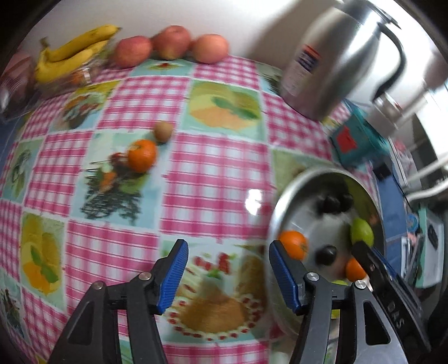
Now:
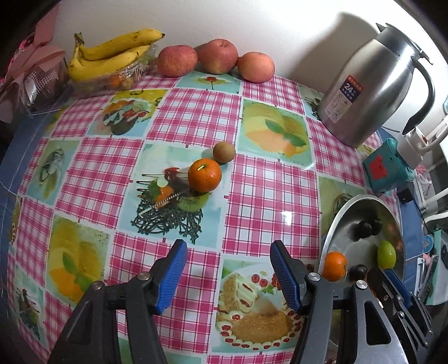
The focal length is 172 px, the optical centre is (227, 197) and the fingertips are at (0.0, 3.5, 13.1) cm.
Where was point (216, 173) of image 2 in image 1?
[149, 152]
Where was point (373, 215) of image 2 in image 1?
[341, 190]
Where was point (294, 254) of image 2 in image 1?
[241, 233]
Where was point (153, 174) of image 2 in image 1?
[100, 161]
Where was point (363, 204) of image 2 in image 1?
[327, 178]
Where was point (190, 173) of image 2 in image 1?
[129, 155]
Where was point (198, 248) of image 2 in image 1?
[137, 229]
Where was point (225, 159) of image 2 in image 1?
[164, 138]
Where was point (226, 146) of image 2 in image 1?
[164, 125]
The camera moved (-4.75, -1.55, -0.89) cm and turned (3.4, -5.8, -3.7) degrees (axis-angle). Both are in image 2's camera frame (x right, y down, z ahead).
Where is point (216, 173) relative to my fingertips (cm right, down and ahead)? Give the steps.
Same point in image 1: (149, 152)
Lens distortion: too large to triangulate
Depth by eye ≈ 17.5 cm
Right of the camera = (x - centre x) · depth / focal length = (216 - 227) · 17.5 / 172 = -1.1 cm
Down from the camera = (y - centre y) · depth / focal length = (173 - 197) · 17.5 / 172 = -2.4 cm
From the fingertips = (right, down, depth) - fingertips = (-1.1, -2.4, 17.5) - (0.0, 3.5, 13.1) = (-1.1, -5.9, 4.4) cm
If I closed now, would that point be between the fingertips? no
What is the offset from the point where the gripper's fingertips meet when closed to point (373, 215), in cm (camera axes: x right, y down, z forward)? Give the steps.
Same point in image 1: (341, 190)
Lens distortion: too large to triangulate
Depth by eye ≈ 20.2 cm
Right of the camera ≈ 23.5 cm
Down from the camera ≈ 2.9 cm
From the fingertips = (right, down, depth) - fingertips = (23.5, 2.9, 20.2) - (0.0, 3.5, 13.1) = (23.5, -0.6, 7.1) cm
If I closed now, would that point be between the fingertips? no
